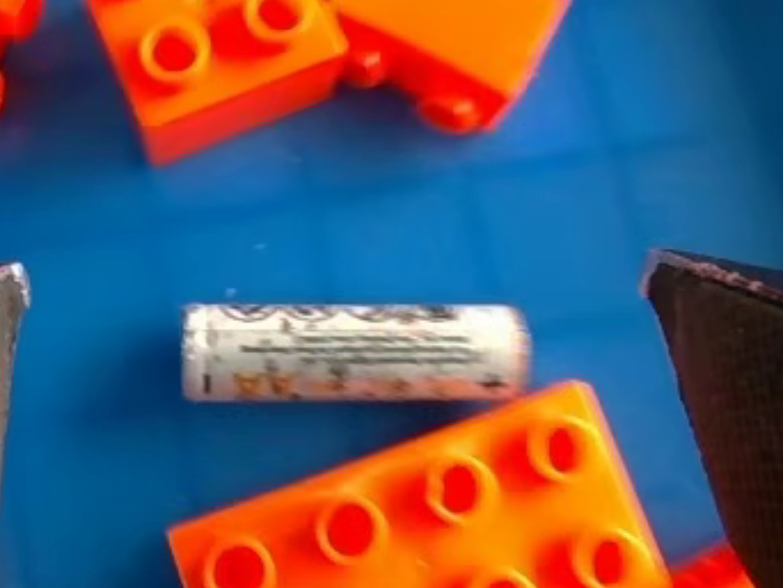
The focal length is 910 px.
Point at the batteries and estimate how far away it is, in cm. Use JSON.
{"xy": [356, 351], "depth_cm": 12.1}
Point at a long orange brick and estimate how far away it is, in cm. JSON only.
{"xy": [422, 554], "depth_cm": 11.7}
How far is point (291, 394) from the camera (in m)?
0.12
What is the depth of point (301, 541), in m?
0.12
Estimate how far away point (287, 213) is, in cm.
13.8
